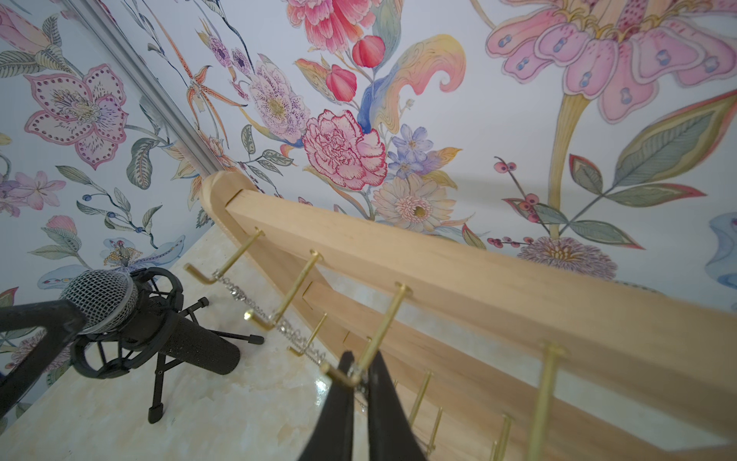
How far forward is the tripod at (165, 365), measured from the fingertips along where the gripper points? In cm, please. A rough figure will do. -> 18 centimeters.
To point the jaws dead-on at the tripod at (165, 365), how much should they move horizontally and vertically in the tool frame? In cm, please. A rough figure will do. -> Left by 28 centimeters, down by 25 centimeters.
